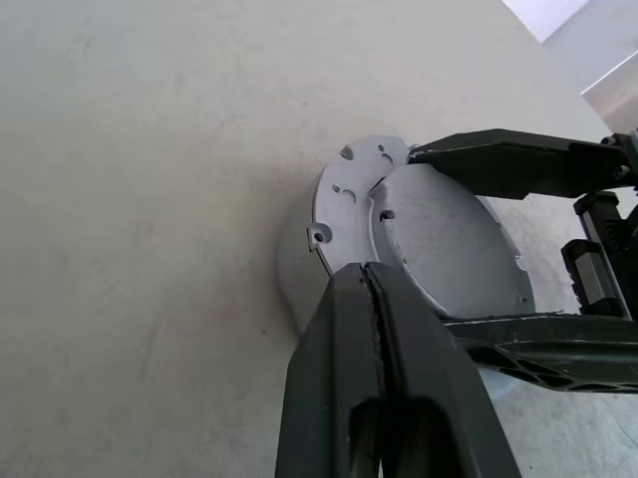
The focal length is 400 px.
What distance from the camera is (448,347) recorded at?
0.066 meters

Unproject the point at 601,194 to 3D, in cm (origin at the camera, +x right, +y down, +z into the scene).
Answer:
(10.9, -1.8, 15.0)

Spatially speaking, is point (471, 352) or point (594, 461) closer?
point (471, 352)

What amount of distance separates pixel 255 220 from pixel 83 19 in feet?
0.370

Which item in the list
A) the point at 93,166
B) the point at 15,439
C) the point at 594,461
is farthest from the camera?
the point at 594,461

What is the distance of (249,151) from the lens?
0.571 ft

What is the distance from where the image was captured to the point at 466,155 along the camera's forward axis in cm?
14.5

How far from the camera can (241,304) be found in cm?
13.7

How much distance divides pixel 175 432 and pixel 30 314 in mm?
51

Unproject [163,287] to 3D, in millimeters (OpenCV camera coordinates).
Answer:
(-50, 15, 127)

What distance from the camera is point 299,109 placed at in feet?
0.673

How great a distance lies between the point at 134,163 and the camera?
14.3 cm

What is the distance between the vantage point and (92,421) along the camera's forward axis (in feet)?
0.332

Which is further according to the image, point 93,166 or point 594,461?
point 594,461

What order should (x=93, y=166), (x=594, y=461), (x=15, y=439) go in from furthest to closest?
1. (x=594, y=461)
2. (x=93, y=166)
3. (x=15, y=439)

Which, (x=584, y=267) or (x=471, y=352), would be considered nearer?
(x=471, y=352)

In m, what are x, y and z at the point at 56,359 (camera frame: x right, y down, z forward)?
(-0.070, 0.031, 0.103)

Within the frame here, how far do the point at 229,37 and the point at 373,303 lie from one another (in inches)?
7.29

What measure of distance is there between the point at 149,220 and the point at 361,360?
102 millimetres

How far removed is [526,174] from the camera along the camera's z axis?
15.4 cm

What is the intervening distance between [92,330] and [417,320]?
0.092 m

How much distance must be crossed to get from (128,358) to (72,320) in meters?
0.019

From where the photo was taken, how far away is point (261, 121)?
7.35 inches
